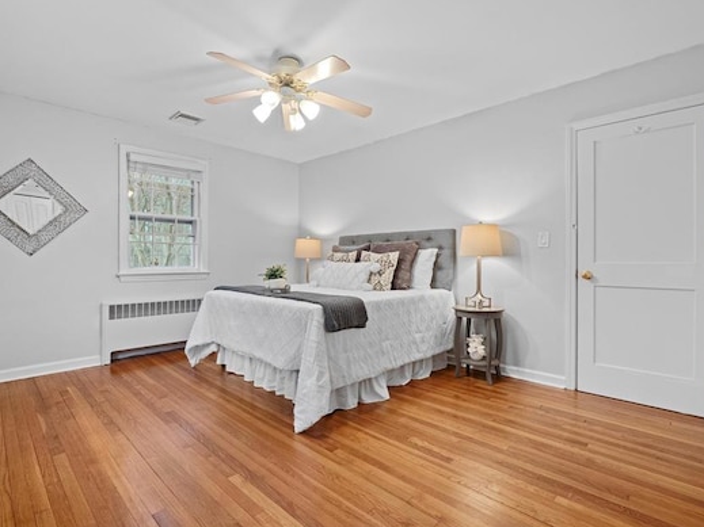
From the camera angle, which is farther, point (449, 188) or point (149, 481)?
point (449, 188)

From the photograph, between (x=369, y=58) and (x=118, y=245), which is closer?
(x=369, y=58)

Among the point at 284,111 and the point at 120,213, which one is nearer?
the point at 284,111

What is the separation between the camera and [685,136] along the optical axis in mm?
2726

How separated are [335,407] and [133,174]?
334 centimetres

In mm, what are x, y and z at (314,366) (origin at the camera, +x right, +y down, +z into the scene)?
(-249, 647, 2361)

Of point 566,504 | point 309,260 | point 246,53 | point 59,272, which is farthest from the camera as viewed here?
point 309,260

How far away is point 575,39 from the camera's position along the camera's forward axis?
101 inches

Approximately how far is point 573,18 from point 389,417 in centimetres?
268

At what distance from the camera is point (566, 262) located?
3.21 m

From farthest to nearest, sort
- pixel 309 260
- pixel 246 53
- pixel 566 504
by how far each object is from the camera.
pixel 309 260 > pixel 246 53 > pixel 566 504

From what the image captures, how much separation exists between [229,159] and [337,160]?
1.40m

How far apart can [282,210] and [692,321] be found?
4405 mm

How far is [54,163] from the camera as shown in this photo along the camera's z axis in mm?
3385

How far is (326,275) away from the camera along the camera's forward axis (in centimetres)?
394

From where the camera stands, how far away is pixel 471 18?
2308mm

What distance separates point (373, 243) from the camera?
172 inches

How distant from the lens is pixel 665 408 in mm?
2765

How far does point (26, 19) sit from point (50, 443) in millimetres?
2500

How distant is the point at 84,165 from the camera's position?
3581 mm

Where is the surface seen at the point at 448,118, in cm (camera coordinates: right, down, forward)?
(95, -147, 394)

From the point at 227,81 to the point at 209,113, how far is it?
78 cm

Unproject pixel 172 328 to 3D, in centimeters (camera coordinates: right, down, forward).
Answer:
(-204, 74, 414)
